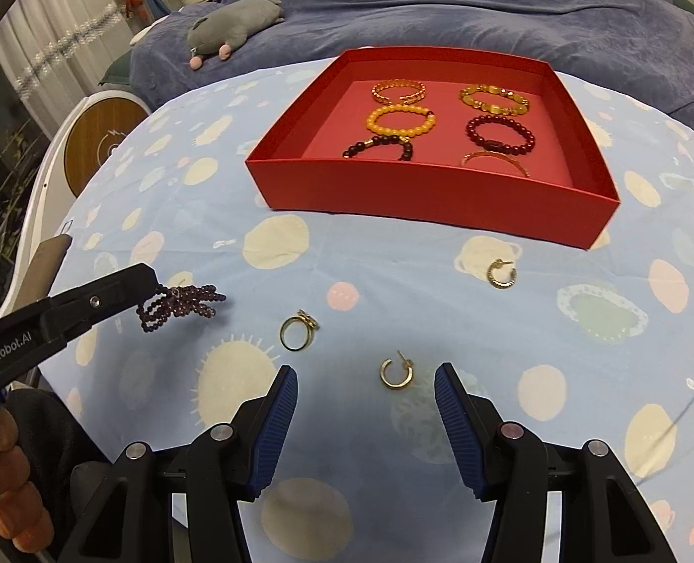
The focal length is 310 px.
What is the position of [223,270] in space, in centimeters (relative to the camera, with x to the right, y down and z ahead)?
(-9.3, -0.9, 21.9)

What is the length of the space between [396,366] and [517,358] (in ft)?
0.220

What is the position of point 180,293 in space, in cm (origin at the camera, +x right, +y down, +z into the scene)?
(-9.8, 0.6, 16.2)

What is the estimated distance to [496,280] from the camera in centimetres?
17.0

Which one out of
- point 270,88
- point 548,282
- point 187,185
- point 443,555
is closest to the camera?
point 443,555

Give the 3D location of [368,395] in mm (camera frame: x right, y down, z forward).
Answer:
(11, 60, 154)

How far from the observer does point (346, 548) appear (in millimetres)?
112

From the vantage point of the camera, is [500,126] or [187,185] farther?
[187,185]

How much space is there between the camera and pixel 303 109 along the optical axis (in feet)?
0.824

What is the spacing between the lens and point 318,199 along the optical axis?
0.695 feet

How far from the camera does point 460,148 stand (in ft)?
0.773

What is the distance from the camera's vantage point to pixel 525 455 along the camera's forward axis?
0.193 feet

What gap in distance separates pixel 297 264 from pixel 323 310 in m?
0.041

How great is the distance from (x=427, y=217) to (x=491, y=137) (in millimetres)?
125

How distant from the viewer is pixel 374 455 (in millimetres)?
137

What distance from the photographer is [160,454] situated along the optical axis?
68 mm

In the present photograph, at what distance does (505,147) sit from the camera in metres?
0.219

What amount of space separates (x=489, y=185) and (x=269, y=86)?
40.6 cm

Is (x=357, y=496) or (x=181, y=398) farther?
(x=181, y=398)

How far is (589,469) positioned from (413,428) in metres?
0.100

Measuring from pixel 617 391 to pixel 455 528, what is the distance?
4.69 inches

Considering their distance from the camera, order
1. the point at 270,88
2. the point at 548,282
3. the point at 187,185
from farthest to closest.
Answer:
the point at 270,88 > the point at 187,185 > the point at 548,282

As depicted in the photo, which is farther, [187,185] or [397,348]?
[187,185]
